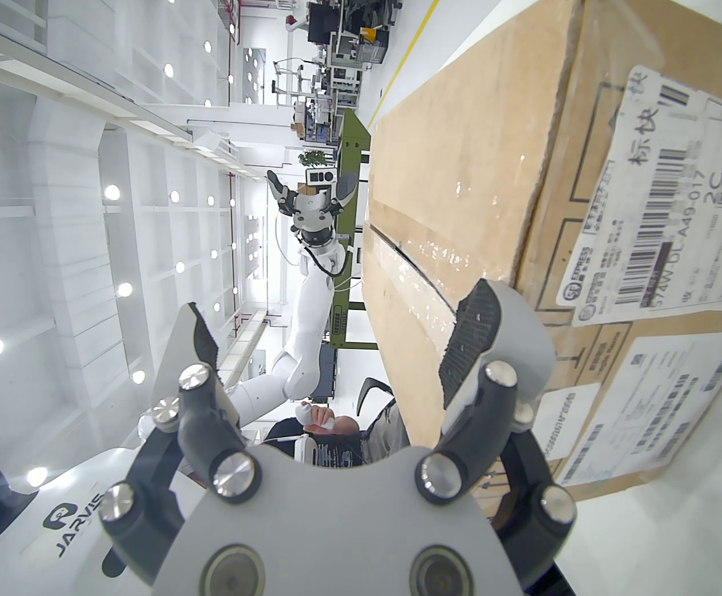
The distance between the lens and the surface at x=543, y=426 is 12 cm.
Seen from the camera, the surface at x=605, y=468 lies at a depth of 14 cm.
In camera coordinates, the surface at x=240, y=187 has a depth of 656 cm.
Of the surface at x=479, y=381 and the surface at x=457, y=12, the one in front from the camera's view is the surface at x=479, y=381.
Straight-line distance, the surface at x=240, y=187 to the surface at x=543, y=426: 771 cm.
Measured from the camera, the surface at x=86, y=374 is 357 cm away.
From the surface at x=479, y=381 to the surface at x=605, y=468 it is 14 cm.
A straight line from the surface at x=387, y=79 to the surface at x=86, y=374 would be 580 cm long.
